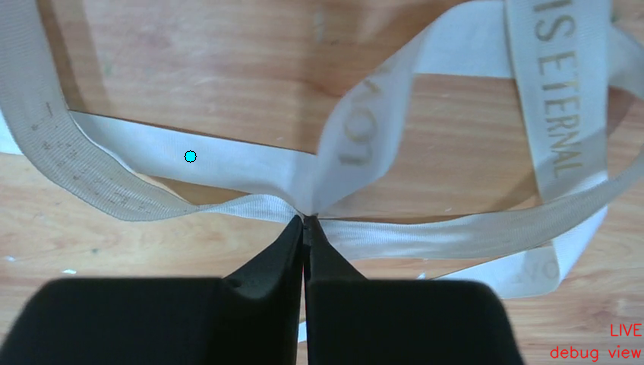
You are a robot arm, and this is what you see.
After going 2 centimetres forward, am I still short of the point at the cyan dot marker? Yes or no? No.
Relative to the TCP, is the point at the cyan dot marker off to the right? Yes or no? No.
